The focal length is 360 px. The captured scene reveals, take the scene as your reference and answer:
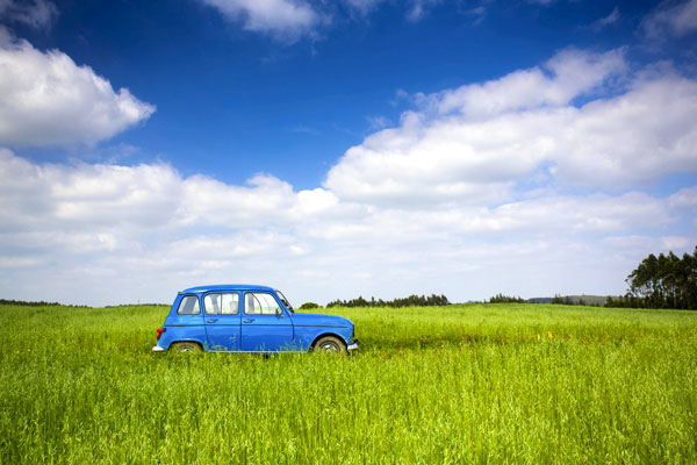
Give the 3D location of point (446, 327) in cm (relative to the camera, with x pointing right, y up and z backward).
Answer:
(461, -445, -1695)

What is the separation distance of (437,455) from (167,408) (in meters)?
3.45

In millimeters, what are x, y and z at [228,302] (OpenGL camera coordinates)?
(-3146, -1839, -9445)

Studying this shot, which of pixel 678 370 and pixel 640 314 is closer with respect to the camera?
pixel 678 370

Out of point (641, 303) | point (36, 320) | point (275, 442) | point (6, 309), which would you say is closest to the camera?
point (275, 442)

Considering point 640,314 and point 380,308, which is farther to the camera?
point 640,314

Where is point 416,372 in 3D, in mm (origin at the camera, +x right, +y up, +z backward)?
(1207, -2486, -6410)

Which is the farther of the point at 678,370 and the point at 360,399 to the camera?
the point at 678,370

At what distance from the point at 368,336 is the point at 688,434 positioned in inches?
467

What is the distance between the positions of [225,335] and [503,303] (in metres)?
47.4

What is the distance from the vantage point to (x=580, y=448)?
3.76 meters

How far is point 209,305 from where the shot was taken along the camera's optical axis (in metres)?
9.39

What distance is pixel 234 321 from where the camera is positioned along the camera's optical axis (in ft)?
30.5

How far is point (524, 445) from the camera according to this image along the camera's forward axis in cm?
342

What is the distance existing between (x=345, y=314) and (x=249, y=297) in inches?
517

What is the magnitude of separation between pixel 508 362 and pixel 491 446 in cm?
453

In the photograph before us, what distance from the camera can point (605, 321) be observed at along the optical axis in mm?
21766

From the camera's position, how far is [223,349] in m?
9.01

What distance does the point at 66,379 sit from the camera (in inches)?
221

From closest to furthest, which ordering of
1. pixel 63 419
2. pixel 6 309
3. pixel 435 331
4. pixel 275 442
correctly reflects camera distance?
pixel 275 442 < pixel 63 419 < pixel 435 331 < pixel 6 309

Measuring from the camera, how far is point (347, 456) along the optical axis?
10.9ft

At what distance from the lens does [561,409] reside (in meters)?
4.58

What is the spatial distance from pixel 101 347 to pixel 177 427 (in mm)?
10783
